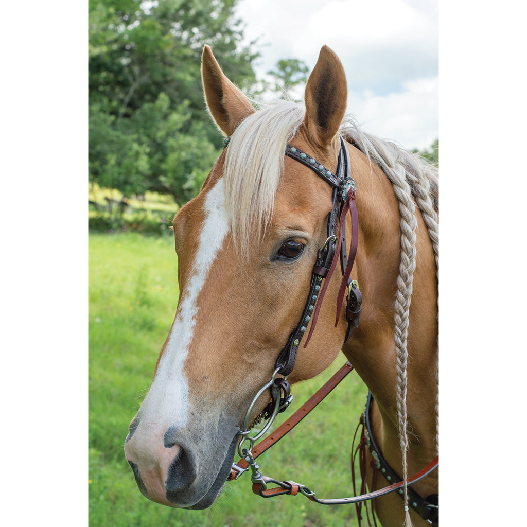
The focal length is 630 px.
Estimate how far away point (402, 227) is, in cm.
99.0
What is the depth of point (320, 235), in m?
0.91
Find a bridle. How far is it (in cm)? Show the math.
Location: (294, 338)
Endpoints: (286, 494), (342, 138)
Apparent span = sqrt((342 - 286)**2 + (494 - 138)**2) = 360 px
True span ~ 52.9 cm
Depth = focal length * true span / apparent span = 630 * 52.9 / 360 = 92.6 cm
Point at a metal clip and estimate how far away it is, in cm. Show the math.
Location: (255, 469)
Endpoints: (244, 448), (264, 489)
Apparent span = sqrt((264 - 244)**2 + (489 - 448)**2) = 46 px
True span ~ 7.0 cm
Depth = focal length * true span / apparent span = 630 * 7.0 / 46 = 95.9 cm
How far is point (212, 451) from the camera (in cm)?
84.6
